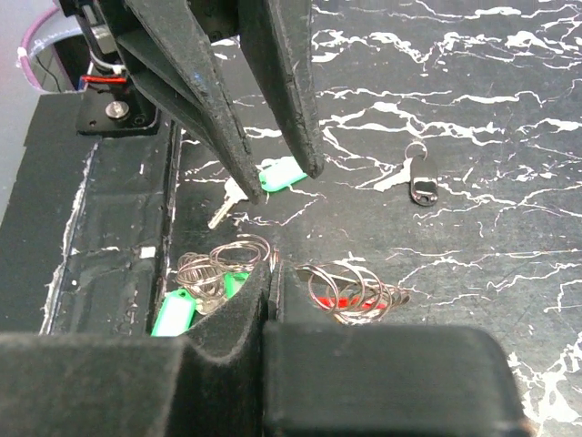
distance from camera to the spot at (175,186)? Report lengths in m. It's about 0.315 m away.
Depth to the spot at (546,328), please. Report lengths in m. Looks like 0.256 m.
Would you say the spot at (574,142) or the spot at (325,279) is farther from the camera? That would be the spot at (574,142).
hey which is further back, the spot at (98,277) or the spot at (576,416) My answer is the spot at (98,277).
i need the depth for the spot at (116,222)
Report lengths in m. Looks like 0.299 m.
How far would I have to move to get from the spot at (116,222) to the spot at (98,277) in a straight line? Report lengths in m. It's about 0.045 m.
